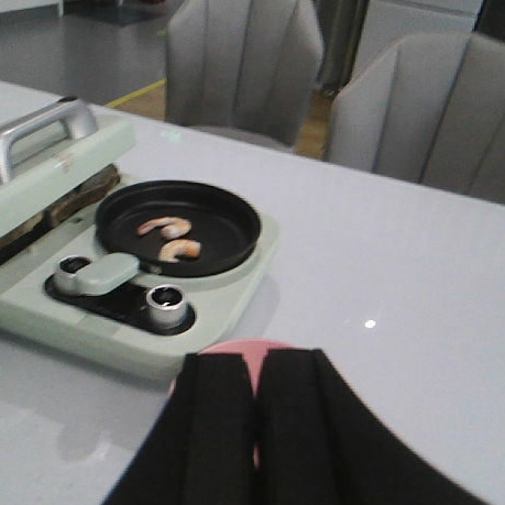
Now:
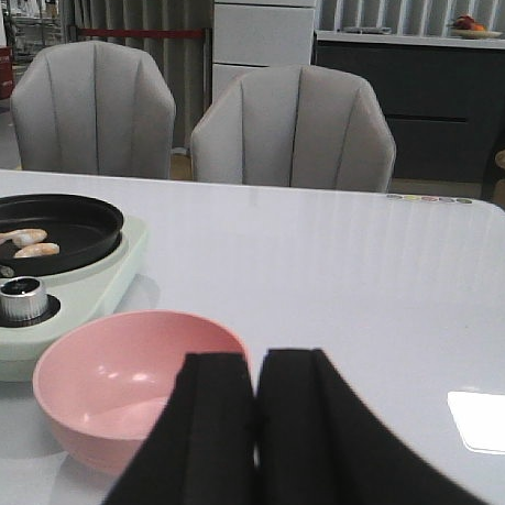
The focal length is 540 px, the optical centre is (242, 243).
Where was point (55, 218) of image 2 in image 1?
[200, 206]
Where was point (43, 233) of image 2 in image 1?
[188, 226]
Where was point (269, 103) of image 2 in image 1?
[424, 75]
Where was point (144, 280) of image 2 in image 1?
[269, 281]
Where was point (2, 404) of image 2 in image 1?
[136, 390]
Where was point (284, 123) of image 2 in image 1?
[436, 99]
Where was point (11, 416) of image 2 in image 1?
[143, 404]
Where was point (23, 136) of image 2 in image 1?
[172, 67]
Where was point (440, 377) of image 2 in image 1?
out of view
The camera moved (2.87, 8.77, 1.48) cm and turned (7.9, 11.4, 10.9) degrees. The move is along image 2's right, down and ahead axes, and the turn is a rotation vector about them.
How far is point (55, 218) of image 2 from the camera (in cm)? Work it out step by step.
Match in image 1: (200, 206)
Lens distortion: small
Corrected for the turn = (200, 206) rotated by (-7.9, -11.4, -10.9) degrees = (90, 300)
Disparity in y = 300 - 218 = 82 px
Pixels from centre = 300 - 243 = 57 px
Depth = (focal length * move down - pixels from centre * move ahead) / disparity = (540 * 8.77 - 57 * 1.48) / 82 = (4735.8 - 84.36) / 82 = 4651.44 / 82 = 56.7 cm
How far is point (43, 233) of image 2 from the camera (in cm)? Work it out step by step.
Match in image 1: (188, 226)
Lens distortion: small
Corrected for the turn = (188, 226) rotated by (-7.9, -11.4, -10.9) degrees = (80, 323)
Disparity in y = 323 - 233 = 90 px
Pixels from centre = 323 - 243 = 80 px
Depth = (focal length * move down - pixels from centre * move ahead) / disparity = (540 * 8.77 - 80 * 1.48) / 90 = (4735.8 - 118.4) / 90 = 4617.4 / 90 = 51.3 cm
